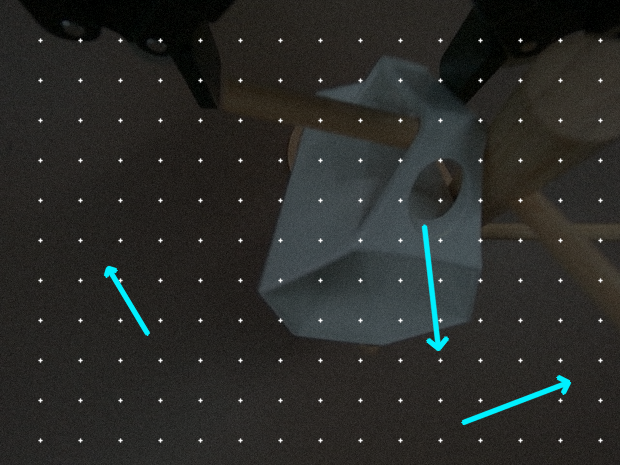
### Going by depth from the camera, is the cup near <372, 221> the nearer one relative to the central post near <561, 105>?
No

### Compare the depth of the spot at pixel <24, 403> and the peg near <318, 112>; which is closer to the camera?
peg near <318, 112>

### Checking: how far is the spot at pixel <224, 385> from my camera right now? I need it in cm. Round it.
37

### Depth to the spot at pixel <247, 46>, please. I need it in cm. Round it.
44

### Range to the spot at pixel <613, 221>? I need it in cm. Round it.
34

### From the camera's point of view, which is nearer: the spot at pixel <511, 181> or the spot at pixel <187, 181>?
spot at pixel <511, 181>

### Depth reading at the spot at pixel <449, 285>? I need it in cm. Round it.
13

